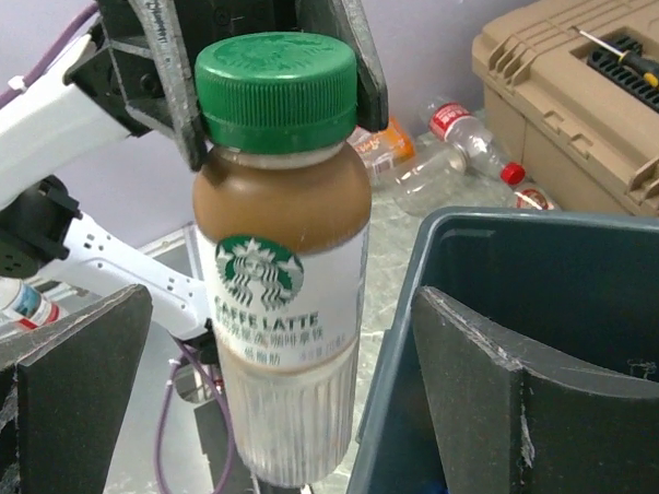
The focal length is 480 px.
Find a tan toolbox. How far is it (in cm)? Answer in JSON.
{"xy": [610, 156], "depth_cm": 50.7}
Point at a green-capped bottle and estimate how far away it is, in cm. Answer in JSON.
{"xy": [282, 188], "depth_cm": 11.2}
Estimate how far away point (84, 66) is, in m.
0.28
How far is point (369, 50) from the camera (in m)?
0.12
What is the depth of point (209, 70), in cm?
10.8
